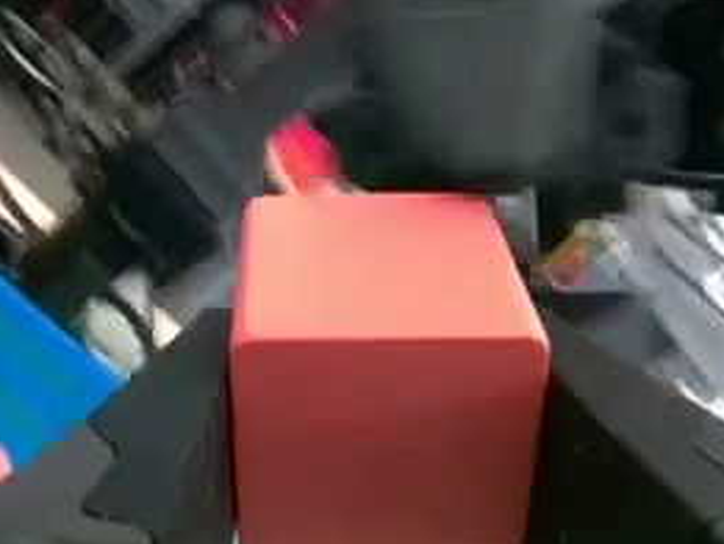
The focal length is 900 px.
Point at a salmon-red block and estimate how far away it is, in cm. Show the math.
Pixel: (386, 376)
Opposite edges: (230, 367), (548, 387)
Size in the image = √((548 - 230)² + (387 - 367)²) = 319 px
True size ≈ 3.0 cm
Distance from the camera = focal length · true size / size in the image = 900 · 3.0 / 319 = 8.5 cm
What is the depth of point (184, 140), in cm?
49.1
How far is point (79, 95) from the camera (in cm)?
346.1
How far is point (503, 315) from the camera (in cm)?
8.5
